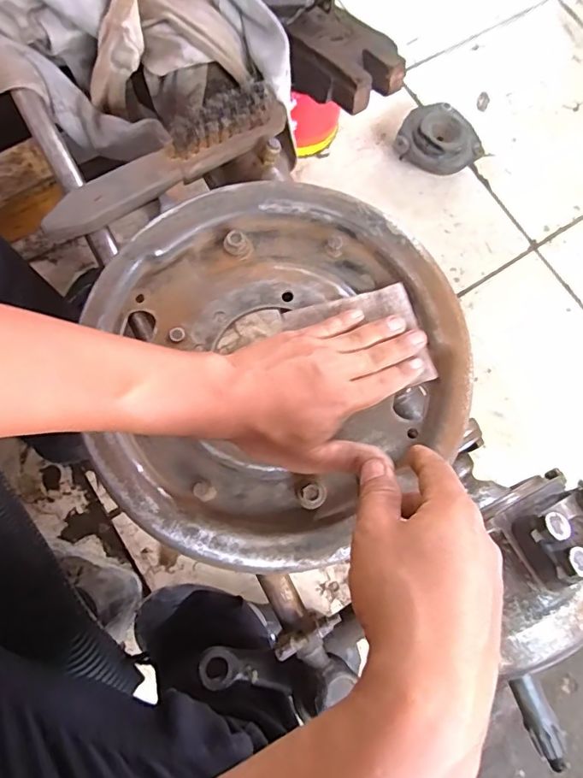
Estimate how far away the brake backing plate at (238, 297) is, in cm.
39.1
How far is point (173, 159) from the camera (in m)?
0.421
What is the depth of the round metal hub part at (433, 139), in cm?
86.5
